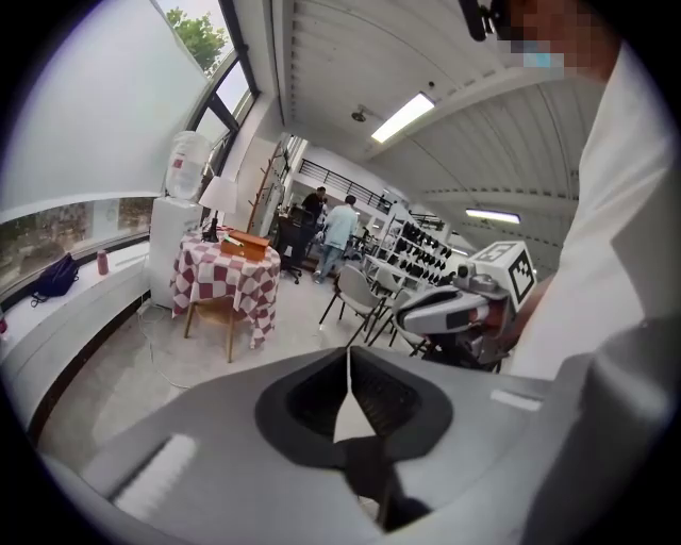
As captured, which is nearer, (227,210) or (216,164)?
(227,210)

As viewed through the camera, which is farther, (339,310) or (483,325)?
(339,310)

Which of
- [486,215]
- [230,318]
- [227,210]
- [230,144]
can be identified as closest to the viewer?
[227,210]

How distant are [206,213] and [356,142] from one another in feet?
10.114

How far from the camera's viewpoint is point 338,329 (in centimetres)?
175.7

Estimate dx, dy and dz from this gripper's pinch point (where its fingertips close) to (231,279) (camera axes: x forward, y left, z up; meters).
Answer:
(0.562, 0.537, 0.007)

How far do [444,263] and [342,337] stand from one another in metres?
3.813

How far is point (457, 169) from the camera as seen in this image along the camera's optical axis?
2.171 m

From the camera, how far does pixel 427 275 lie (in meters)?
4.036

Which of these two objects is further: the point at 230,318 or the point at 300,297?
the point at 300,297

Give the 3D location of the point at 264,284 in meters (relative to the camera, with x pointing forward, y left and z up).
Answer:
(0.850, 0.443, -0.085)

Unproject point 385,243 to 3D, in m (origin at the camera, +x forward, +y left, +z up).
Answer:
(3.938, -1.087, 0.671)

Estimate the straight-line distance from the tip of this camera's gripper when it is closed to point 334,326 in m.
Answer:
1.777

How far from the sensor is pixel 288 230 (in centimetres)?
198.1

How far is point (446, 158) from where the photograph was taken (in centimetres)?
205.9

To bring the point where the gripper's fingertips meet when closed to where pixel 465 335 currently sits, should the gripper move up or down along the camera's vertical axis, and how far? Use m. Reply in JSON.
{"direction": "down", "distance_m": 0.025}

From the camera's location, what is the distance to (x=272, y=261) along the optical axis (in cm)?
90.6

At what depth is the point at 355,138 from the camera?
2.714 meters

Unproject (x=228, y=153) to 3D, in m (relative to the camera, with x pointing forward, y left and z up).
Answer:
(1.665, 1.607, 1.631)

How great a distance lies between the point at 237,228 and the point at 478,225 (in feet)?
17.524

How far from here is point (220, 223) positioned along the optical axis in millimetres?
1931

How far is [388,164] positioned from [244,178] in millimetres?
2966

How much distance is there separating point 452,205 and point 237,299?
454.8 cm

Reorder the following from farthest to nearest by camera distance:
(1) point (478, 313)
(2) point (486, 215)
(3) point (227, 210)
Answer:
1. (2) point (486, 215)
2. (3) point (227, 210)
3. (1) point (478, 313)

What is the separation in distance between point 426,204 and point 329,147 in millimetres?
2776

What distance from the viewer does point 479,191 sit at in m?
2.279

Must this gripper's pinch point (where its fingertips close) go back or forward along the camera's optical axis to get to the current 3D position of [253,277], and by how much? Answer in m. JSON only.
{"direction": "forward", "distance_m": 0.645}
